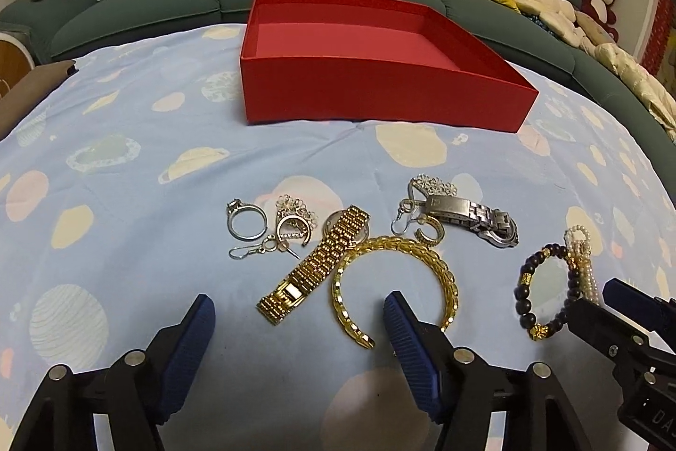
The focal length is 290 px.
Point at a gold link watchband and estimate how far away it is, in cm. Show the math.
Pixel: (318, 264)
Opposite edges: (306, 256), (328, 276)
Size in the image = sqrt((328 - 306)**2 + (276 - 256)**2) = 30 px
Physical size ~ 1.3 cm
Distance = focal length * physical size / size in the image = 290 * 1.3 / 30 = 12.6 cm
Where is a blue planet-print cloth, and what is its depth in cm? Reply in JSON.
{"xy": [80, 238], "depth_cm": 13.6}
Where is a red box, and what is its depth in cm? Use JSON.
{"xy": [370, 68], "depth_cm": 15.9}
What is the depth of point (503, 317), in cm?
11.8
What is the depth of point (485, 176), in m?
0.172
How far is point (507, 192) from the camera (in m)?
0.165
